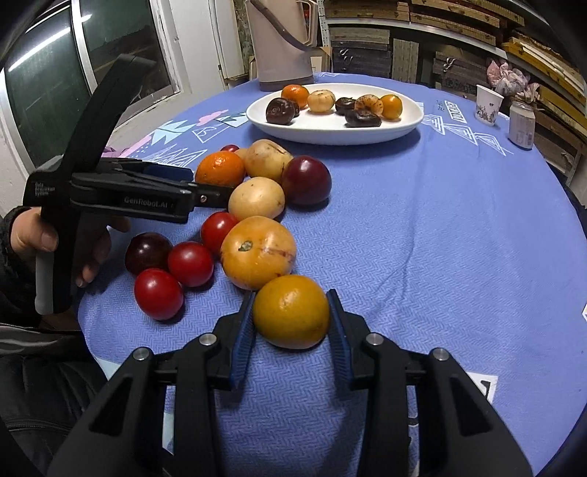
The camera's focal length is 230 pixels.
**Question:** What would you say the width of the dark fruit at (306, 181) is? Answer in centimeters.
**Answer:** roughly 3.8 cm

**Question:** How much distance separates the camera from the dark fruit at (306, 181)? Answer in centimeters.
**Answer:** roughly 16.2 cm

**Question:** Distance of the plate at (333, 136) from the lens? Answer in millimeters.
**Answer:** roughly 208 mm

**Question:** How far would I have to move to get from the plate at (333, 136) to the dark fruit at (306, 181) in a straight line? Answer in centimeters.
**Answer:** roughly 8.3 cm

